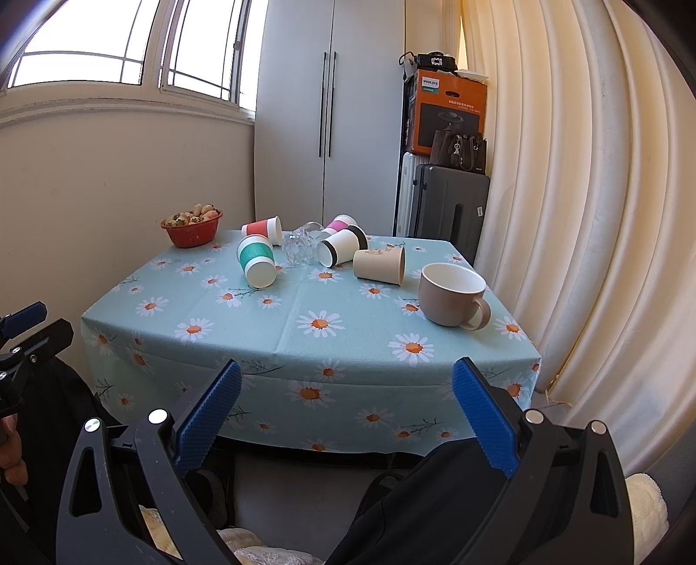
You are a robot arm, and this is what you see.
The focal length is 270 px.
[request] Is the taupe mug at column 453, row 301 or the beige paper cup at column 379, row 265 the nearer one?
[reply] Going with the taupe mug.
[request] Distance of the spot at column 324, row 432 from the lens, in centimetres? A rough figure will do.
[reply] It's 39 centimetres away.
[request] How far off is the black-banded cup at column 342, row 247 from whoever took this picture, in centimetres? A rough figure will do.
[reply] 53 centimetres from the camera.
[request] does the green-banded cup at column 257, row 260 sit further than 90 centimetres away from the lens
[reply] no
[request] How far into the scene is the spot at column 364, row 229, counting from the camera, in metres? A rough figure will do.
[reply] Its depth is about 1.89 metres.
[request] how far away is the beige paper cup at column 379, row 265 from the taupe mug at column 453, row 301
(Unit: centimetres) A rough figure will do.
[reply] I'd say 16 centimetres.
